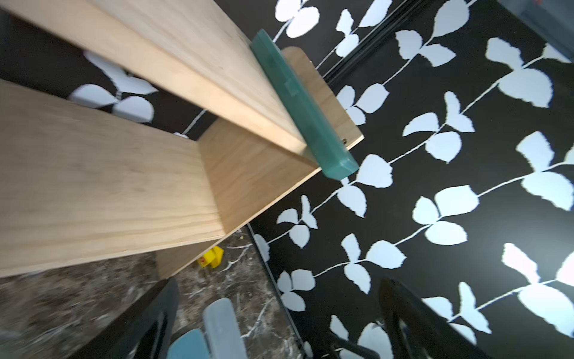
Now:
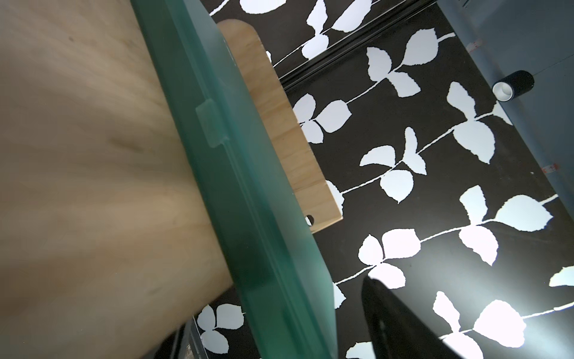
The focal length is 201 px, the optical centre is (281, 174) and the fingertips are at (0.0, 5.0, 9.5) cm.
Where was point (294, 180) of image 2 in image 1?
[333, 123]
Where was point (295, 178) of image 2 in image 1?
[334, 121]
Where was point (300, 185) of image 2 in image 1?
[337, 124]
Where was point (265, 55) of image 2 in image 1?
[309, 63]
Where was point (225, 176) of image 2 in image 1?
[301, 106]
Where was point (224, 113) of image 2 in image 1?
[298, 85]
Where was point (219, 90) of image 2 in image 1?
[293, 75]
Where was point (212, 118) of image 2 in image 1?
[291, 85]
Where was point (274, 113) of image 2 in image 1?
[318, 91]
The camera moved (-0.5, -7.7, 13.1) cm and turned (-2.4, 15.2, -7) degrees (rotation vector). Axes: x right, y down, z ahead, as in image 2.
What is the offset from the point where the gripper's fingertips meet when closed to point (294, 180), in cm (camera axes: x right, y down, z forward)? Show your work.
Match in image 1: (333, 123)
Lens distortion: small, but non-square pixels can throw off triangulation
Depth: about 15.4 cm
Right of the camera = (x - centre x) * depth / focal length = (294 - 281) * 15.4 / 201 = 1.0 cm
Down from the camera = (y - centre y) * depth / focal length = (180 - 174) * 15.4 / 201 = 0.5 cm
From the fingertips = (right, down, depth) - fingertips = (1.0, 0.5, 15.4) - (0.0, 5.0, 9.5) = (1.0, -4.5, 5.9) cm
If I closed now, would that point be between the fingertips? no
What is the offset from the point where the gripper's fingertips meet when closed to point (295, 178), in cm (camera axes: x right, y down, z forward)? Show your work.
Match in image 1: (334, 121)
Lens distortion: small, but non-square pixels can throw off triangulation
Depth: about 15.5 cm
Right of the camera = (x - centre x) * depth / focal length = (295 - 281) * 15.5 / 201 = 1.1 cm
Down from the camera = (y - centre y) * depth / focal length = (178 - 174) * 15.5 / 201 = 0.3 cm
From the fingertips = (right, down, depth) - fingertips = (1.1, 0.3, 15.5) - (0.0, 5.0, 9.5) = (1.1, -4.7, 6.0) cm
If I closed now, would that point be between the fingertips? no
